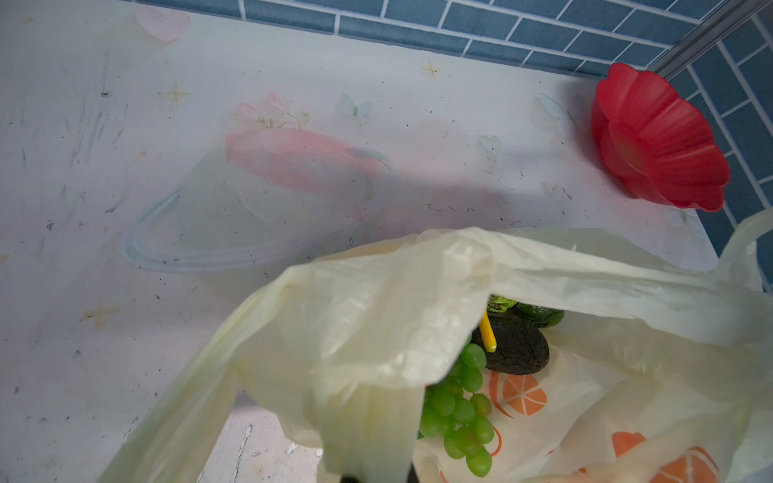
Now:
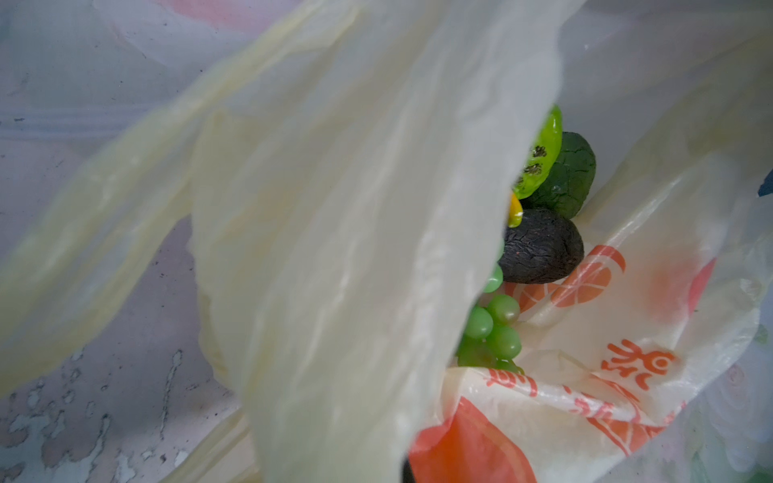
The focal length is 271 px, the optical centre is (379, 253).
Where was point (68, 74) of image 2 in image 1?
[207, 229]
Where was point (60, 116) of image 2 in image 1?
[199, 256]
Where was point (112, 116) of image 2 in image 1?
[228, 255]
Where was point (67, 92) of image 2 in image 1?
[205, 240]
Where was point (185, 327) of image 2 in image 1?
[256, 408]
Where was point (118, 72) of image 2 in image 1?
[235, 226]
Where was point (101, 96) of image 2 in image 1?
[223, 243]
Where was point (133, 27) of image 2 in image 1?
[247, 195]
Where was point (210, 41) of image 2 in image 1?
[292, 202]
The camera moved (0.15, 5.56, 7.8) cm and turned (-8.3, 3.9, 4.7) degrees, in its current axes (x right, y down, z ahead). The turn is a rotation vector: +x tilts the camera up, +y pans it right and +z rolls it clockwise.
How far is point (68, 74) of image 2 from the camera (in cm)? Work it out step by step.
Same point in image 1: (207, 229)
Lens distortion: small, but non-square pixels can throw off triangulation
Estimated depth ≈ 15.8 cm
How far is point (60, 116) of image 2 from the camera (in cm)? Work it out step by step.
Same point in image 1: (199, 256)
Lens distortion: small
Without the rotation = (199, 256) rotated by (8.3, -3.9, -4.7) degrees = (169, 232)
Disparity in y = 232 − 116 = 116 px
Pixels from centre = 232 − 253 = -21 px
Depth = (focal length × move down − pixels from centre × move ahead) ÷ disparity = (271 × 5.56 − (-21) × 7.8) ÷ 116 = (1506.76 − (-163.8)) ÷ 116 = 1670.56 ÷ 116 = 14.4 cm
